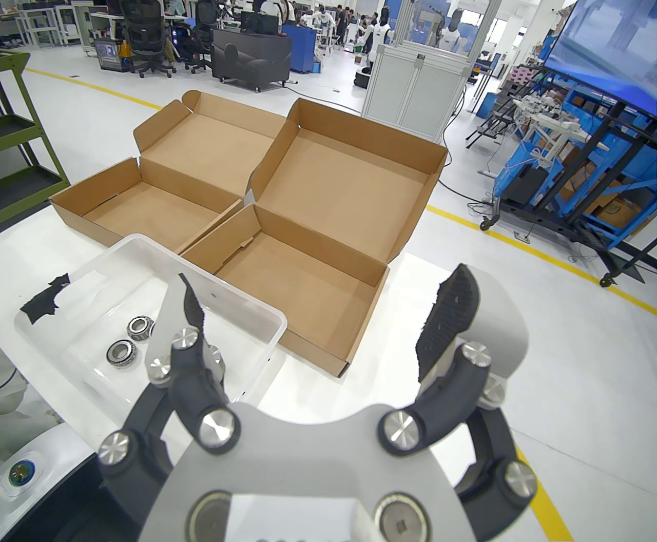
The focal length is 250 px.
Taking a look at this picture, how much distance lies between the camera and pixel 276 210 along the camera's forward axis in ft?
1.69

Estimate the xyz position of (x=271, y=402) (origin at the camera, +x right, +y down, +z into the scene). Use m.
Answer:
(-0.073, 0.201, 0.341)

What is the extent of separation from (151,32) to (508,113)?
14.189 ft

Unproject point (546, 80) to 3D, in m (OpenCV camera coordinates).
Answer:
(3.007, -2.401, 2.962)

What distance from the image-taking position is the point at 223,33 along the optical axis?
2695mm

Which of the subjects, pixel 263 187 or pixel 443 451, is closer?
pixel 443 451

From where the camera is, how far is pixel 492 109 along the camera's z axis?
10.963 ft

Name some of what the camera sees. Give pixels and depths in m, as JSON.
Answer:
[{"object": "bearings", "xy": [138, 326], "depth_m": 0.384}, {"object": "tray", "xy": [246, 303], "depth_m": 0.350}]

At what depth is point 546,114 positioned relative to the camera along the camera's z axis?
181.3cm

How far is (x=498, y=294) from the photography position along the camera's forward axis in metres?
0.08

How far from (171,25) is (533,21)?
544.4cm

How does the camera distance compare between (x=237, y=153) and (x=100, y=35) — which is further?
(x=100, y=35)

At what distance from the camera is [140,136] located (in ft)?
1.86

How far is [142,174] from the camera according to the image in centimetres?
59.9

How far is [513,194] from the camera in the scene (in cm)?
189.0

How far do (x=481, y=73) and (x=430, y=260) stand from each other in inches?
184.04

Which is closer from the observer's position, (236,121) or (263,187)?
(263,187)

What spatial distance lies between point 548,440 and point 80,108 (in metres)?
3.91
